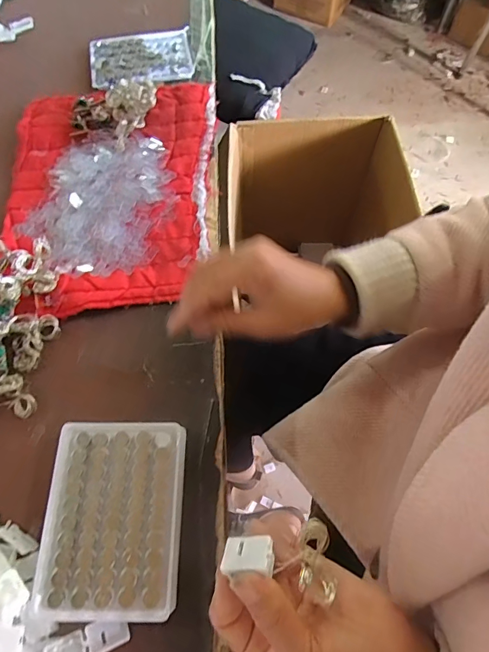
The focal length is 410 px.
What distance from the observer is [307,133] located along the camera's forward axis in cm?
83.9

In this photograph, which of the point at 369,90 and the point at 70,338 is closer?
the point at 70,338

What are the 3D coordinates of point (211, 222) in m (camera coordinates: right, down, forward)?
(-0.036, -0.111, 0.436)

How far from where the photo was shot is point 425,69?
5.294ft

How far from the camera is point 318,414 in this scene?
417mm

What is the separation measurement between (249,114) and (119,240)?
0.567 metres

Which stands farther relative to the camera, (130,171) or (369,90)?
(369,90)

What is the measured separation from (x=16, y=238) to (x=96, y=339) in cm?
14.8

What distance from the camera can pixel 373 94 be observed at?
5.041ft

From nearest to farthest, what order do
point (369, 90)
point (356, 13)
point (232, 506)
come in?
point (232, 506), point (369, 90), point (356, 13)

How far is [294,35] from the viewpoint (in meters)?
0.906

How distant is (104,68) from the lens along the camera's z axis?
52.8 cm

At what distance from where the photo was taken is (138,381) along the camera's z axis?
366 millimetres

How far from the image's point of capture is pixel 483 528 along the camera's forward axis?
7.13 inches

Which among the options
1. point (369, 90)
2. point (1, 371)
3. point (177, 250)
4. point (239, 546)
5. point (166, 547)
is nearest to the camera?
point (239, 546)

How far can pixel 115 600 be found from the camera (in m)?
0.276

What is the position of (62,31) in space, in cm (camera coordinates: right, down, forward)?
(-26.4, -42.6, 58.8)

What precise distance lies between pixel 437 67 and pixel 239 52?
46.22 inches

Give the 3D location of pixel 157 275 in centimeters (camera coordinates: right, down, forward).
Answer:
(-8.6, -5.0, 40.1)

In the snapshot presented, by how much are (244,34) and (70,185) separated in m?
0.664

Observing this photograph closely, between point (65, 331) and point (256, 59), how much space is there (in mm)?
769

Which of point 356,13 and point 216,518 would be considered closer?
point 216,518

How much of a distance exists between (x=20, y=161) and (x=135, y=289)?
221 mm
